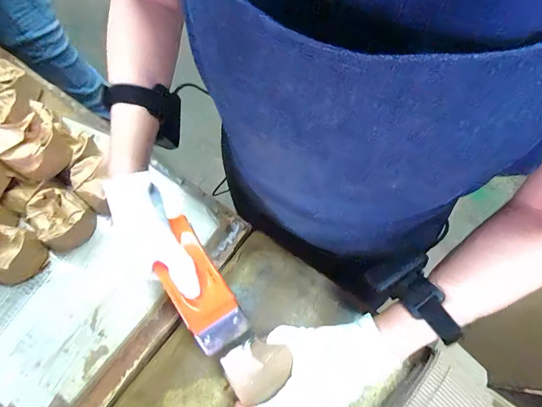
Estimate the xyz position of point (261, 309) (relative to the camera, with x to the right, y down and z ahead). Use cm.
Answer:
(-1.4, 14.8, 44.2)

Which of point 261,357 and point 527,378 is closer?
point 261,357

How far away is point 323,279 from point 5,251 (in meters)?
0.43

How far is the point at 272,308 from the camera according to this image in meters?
0.44

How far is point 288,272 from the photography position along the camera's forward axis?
466 millimetres

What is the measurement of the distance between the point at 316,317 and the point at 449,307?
0.590 feet

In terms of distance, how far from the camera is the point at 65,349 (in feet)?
1.38

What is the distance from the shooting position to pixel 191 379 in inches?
15.85

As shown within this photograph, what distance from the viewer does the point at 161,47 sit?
36.7cm

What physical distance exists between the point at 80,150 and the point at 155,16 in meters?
0.24

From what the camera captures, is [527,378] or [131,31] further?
[527,378]

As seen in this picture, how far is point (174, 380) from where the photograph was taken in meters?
0.40

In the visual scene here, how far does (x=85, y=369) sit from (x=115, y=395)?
5.4cm

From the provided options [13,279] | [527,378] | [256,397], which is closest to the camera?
[256,397]

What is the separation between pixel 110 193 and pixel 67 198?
0.16 meters

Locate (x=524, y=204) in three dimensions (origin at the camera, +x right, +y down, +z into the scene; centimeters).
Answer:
(23.5, 0.1, 29.1)

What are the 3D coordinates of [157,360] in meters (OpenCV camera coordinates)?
(-0.146, 0.202, 0.410)

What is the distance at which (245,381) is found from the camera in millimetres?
330

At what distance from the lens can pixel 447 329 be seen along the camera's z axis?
1.011ft

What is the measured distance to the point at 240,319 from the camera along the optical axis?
0.36 meters

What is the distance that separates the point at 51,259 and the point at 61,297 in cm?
5.8

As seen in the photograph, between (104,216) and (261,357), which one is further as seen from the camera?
(104,216)

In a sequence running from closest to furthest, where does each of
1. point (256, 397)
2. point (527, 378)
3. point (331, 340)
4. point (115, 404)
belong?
point (256, 397) < point (331, 340) < point (115, 404) < point (527, 378)
